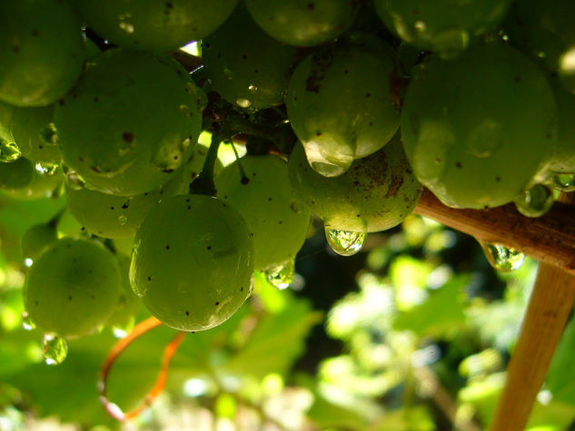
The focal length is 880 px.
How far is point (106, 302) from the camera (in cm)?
11.3
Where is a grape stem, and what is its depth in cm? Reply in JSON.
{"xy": [208, 167], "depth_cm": 9.8}
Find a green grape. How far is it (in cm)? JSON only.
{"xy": [478, 126], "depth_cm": 7.8}
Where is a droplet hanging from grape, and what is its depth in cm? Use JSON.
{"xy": [502, 257], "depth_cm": 10.4}
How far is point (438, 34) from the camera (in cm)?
7.6
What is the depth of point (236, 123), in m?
0.097
